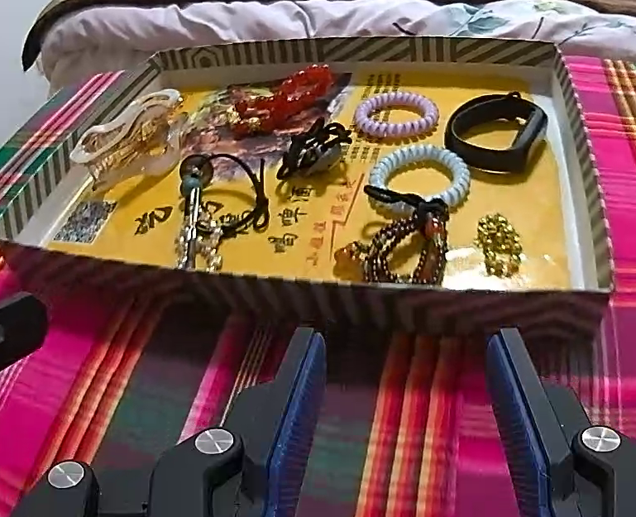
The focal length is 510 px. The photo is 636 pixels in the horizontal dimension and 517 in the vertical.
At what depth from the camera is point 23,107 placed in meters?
1.365

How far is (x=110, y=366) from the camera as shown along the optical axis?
0.226 meters

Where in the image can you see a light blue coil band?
[419,176]

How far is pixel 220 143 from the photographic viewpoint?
0.333m

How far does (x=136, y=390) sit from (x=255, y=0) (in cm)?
66.7

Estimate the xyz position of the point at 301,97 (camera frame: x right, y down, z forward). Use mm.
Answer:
(-13, -111, 343)

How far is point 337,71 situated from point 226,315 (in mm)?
224

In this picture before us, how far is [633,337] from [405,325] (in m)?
0.099

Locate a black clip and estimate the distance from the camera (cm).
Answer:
[313,151], 28.3 cm

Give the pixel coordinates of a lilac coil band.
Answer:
(396,114)

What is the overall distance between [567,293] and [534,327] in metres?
0.024

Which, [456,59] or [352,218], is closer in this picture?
[352,218]

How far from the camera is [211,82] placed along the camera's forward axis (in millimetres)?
407

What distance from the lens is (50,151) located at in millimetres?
389

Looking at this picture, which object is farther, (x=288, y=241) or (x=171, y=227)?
(x=171, y=227)

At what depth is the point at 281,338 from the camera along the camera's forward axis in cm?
22.2

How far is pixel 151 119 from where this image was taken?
0.305 metres

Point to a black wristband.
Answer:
[498, 133]

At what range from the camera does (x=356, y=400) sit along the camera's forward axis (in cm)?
19.6

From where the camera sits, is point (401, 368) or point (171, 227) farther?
point (171, 227)

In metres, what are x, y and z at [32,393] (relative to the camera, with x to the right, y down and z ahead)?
(-0.145, 0.069, 0.221)
